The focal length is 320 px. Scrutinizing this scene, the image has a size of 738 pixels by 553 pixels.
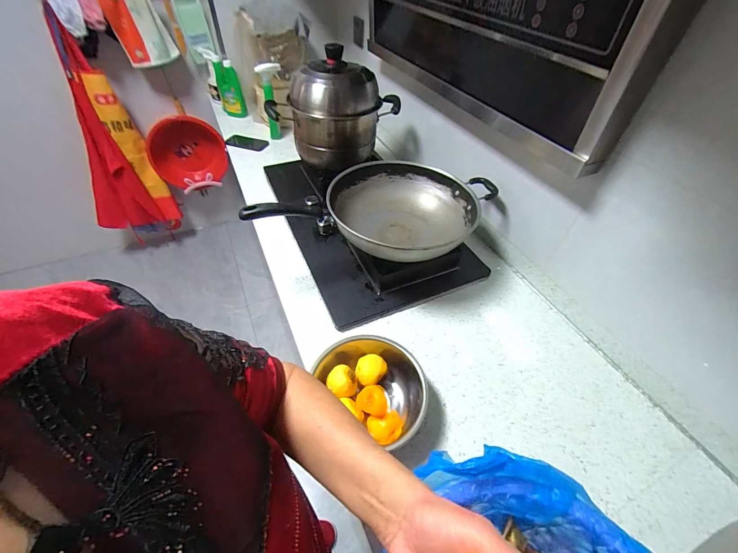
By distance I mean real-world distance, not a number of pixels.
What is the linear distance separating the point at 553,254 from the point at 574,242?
5.9 cm

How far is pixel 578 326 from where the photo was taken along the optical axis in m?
0.72

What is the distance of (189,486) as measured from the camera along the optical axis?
0.19m

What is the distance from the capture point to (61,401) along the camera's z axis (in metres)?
0.17

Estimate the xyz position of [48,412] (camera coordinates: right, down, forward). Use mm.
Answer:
(-161, 69, 162)

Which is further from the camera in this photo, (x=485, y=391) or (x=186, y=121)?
(x=186, y=121)

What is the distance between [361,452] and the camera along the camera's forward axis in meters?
0.29

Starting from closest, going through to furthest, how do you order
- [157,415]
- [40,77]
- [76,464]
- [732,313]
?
[76,464] < [157,415] < [732,313] < [40,77]

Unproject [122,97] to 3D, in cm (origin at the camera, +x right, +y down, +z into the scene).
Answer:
(-118.3, -86.0, 154.3)

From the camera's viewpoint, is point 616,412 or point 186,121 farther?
point 186,121

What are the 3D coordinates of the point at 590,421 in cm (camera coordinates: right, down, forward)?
(40.9, 26.8, 59.4)

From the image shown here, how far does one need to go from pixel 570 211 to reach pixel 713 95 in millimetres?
256

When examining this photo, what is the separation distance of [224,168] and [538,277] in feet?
5.85

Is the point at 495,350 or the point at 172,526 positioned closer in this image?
the point at 172,526

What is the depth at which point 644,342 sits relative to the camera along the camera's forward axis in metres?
0.61

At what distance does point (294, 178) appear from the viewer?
1137 mm

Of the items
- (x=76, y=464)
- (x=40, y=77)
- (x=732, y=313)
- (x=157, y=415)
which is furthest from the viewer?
(x=40, y=77)

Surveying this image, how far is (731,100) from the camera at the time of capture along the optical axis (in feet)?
1.44

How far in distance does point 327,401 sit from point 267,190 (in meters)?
0.98

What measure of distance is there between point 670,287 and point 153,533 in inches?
30.00

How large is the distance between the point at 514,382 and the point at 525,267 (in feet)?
1.02

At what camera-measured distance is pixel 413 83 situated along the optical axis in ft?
3.38

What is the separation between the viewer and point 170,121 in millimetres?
1722
